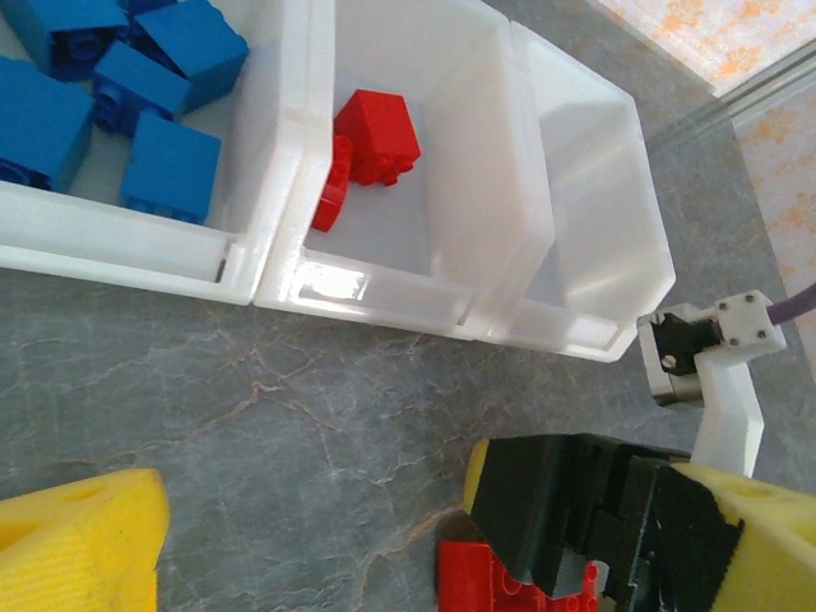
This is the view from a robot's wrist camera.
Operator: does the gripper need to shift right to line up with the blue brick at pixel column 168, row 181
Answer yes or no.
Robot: no
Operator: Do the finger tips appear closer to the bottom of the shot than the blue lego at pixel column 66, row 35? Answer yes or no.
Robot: yes
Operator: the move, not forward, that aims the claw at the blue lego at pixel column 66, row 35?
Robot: left by 13.5 cm, up by 8.3 cm
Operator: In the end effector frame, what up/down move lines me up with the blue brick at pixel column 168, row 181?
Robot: up by 3.1 cm
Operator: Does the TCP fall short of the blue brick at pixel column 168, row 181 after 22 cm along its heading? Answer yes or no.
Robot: no
